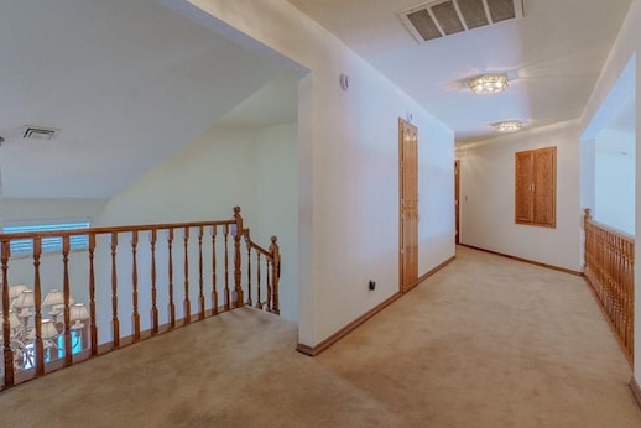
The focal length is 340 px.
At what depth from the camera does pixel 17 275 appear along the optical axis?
4.32 metres

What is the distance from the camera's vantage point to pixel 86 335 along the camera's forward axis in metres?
4.57

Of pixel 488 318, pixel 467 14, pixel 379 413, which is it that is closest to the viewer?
pixel 379 413

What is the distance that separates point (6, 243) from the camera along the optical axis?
1783mm

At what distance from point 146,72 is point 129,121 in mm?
717

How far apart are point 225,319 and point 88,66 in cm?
227

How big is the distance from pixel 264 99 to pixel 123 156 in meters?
1.74

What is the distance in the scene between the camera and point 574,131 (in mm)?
5446

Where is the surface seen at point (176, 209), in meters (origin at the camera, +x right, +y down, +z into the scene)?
(-2.20, -0.07, 4.95)

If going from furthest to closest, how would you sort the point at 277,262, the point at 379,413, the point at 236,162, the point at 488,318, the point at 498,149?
the point at 498,149
the point at 236,162
the point at 277,262
the point at 488,318
the point at 379,413

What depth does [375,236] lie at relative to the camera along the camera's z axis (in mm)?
3257

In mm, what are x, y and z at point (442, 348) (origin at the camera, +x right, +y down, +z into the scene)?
(880, 986, 2584)

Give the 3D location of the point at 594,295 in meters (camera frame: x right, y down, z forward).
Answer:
(3.03, 0.90, 4.08)

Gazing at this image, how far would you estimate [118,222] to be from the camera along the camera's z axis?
15.7ft

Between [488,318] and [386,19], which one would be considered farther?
[488,318]

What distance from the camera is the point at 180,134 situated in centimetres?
353

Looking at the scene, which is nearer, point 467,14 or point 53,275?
point 467,14

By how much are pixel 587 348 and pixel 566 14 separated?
2324 mm

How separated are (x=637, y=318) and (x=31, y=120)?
4377 millimetres

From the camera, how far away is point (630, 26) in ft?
7.47

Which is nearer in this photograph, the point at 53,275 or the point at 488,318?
the point at 488,318

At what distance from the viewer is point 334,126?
2555 mm

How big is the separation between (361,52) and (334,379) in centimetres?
248
